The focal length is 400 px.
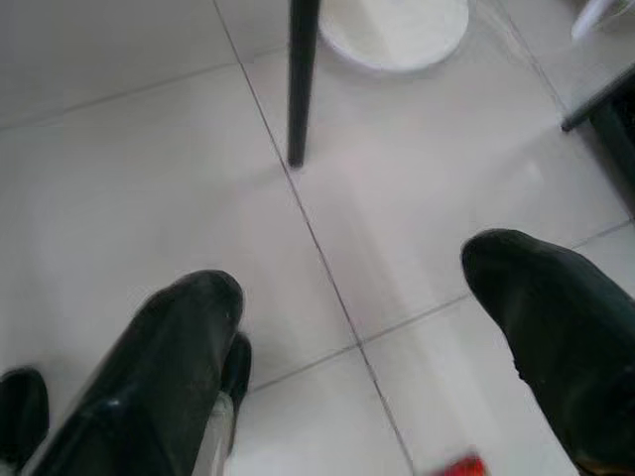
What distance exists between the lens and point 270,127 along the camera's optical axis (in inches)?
29.74

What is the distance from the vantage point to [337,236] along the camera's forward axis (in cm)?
69.6

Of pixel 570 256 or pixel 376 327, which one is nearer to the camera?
pixel 570 256

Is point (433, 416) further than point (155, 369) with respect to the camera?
Yes

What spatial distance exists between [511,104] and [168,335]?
36.89 inches

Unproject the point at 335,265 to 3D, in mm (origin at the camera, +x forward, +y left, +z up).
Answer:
(679, -31, -54)

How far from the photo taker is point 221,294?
0.297 feet

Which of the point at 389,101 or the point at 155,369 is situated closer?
the point at 155,369

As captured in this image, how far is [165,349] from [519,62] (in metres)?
0.993

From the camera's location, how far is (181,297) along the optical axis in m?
0.077

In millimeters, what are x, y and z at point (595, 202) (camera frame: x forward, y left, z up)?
(837, -582, 64)

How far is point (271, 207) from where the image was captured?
70.6 centimetres

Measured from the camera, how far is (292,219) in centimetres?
70.0

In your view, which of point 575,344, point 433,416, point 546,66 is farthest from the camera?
point 546,66

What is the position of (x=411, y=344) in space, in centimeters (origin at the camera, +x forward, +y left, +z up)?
(66.5, -15.5, -18.4)

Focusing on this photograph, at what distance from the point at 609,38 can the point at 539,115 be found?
21.6cm

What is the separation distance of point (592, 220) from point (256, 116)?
719mm

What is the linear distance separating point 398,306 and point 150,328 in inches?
24.81

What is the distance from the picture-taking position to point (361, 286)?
26.48 inches

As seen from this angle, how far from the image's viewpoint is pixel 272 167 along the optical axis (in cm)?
73.2

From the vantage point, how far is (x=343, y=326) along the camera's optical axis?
65.6 centimetres

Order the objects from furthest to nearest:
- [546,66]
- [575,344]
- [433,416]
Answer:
[546,66] > [433,416] > [575,344]

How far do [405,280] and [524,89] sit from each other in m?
0.513
